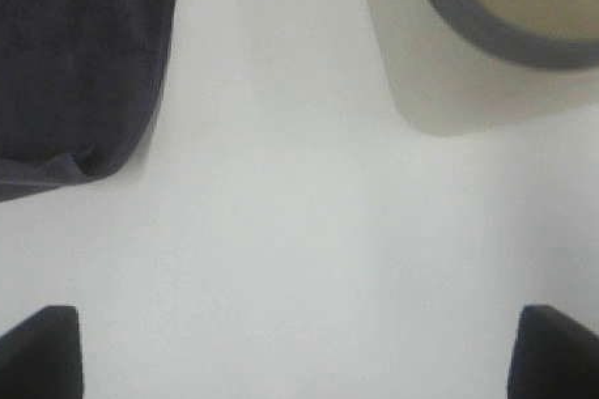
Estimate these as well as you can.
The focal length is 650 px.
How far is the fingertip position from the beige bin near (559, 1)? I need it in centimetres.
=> 37.3 cm
